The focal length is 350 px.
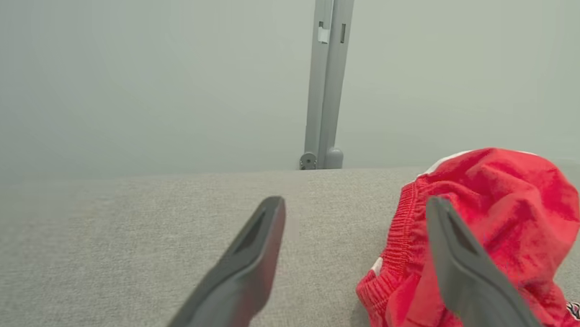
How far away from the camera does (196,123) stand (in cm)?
70.5

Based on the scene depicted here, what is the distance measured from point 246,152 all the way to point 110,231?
0.451 meters

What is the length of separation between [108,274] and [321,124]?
0.559 metres

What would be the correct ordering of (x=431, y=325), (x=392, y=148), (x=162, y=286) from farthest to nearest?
(x=392, y=148) > (x=162, y=286) > (x=431, y=325)

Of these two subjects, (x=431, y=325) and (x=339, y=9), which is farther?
(x=339, y=9)

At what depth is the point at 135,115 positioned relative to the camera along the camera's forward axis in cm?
67.7

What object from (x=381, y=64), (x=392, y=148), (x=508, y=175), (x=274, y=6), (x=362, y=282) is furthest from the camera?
(x=392, y=148)

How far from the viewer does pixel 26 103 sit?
0.637m

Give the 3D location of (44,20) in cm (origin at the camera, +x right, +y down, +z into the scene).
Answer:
(-36.7, -21.4, 59.1)

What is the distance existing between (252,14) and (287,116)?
0.196 metres

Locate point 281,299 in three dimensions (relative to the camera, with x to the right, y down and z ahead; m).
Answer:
(-0.006, 0.096, 0.247)

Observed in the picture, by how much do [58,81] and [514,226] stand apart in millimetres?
694

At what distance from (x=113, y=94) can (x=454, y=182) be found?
60.5 centimetres

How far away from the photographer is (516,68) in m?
0.786

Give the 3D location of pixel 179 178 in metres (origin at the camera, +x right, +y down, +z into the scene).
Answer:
(-0.120, 0.017, 0.409)

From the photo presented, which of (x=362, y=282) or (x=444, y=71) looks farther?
(x=444, y=71)

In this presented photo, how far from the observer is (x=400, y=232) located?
245mm

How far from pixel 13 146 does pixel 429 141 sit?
831 millimetres

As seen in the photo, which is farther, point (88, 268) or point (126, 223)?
point (126, 223)

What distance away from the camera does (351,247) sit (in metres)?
0.296

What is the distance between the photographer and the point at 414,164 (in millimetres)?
854

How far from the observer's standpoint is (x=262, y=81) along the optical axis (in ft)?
2.273

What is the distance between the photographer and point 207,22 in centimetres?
63.2
